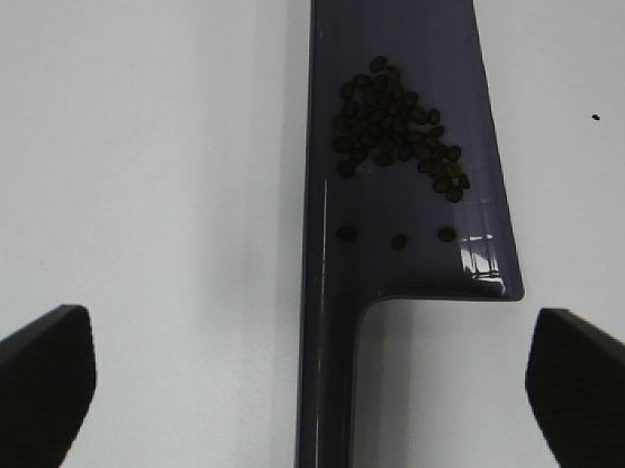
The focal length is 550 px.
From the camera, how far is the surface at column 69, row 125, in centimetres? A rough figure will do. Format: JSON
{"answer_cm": 30}
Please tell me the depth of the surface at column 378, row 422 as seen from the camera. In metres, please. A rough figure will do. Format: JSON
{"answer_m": 0.30}
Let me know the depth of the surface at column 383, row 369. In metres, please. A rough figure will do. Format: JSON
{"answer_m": 0.30}
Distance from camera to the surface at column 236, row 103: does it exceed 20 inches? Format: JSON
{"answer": false}
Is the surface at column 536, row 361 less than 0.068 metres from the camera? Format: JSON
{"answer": false}
